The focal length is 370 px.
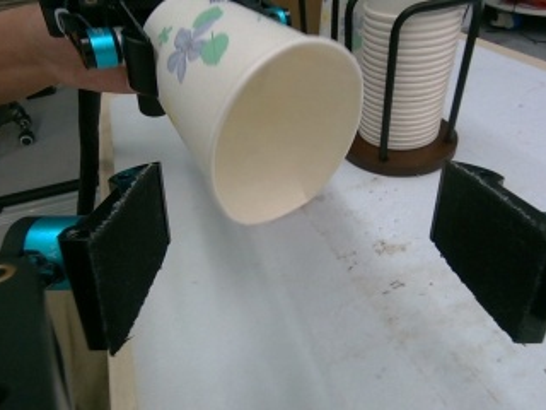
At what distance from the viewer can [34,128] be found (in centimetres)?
190.9

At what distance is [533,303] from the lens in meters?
0.075

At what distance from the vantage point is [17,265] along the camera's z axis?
6.4cm

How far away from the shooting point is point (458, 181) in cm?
9.9

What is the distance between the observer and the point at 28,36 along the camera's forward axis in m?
0.241

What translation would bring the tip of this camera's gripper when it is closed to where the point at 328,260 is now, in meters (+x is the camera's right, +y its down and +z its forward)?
(0.030, 0.031, 0.141)

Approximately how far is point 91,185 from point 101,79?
174 millimetres

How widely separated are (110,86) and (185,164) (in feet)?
0.366

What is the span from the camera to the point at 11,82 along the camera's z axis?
0.268 meters

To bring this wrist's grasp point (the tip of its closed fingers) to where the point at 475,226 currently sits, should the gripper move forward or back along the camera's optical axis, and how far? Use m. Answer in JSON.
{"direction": "back", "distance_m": 0.021}

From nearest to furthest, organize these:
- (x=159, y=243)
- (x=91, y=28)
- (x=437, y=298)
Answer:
(x=159, y=243) < (x=91, y=28) < (x=437, y=298)

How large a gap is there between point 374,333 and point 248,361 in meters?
0.073

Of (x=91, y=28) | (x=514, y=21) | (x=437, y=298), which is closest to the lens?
(x=91, y=28)

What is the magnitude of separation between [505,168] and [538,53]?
2.420 meters

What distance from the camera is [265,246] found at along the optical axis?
0.268 metres

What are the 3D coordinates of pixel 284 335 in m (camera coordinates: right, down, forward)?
(0.006, 0.075, 0.214)

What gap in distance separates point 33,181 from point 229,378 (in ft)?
5.514

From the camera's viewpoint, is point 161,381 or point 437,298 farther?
point 437,298

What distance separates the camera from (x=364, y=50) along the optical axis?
0.968 feet

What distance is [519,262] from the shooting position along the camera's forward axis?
0.253 ft

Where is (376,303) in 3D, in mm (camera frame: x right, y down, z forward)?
(63, 59, 225)

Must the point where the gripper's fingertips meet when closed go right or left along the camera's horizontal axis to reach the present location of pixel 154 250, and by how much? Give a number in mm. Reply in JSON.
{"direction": "left", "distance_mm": 39}

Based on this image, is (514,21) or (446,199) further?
(514,21)

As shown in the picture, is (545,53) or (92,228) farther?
(545,53)

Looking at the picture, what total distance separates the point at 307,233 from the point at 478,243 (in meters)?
0.185

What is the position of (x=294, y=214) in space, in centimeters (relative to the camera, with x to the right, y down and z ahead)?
(1.7, 0.7, 29.1)

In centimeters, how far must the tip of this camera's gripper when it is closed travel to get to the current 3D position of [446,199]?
4.2
